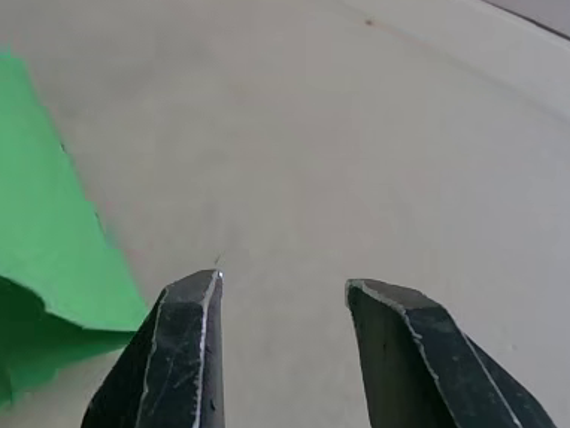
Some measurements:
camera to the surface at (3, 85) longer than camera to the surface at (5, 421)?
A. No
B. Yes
B

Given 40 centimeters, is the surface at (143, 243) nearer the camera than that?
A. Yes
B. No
A

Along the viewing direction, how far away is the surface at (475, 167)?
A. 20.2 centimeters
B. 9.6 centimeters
A

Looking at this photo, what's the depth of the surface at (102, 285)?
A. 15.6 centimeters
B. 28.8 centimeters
A

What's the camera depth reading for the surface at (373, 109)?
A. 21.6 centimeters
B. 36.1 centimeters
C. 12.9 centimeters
A

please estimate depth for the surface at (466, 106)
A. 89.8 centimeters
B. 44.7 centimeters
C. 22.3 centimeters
C

